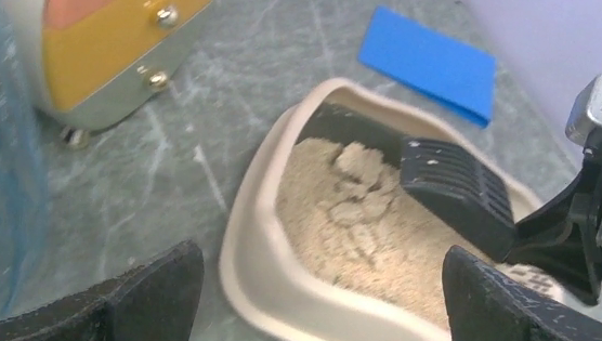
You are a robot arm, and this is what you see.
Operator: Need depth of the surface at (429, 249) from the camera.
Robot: 52.9 cm
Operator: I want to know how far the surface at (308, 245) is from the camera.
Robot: 47.5 cm
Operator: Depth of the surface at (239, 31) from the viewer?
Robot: 64.3 cm
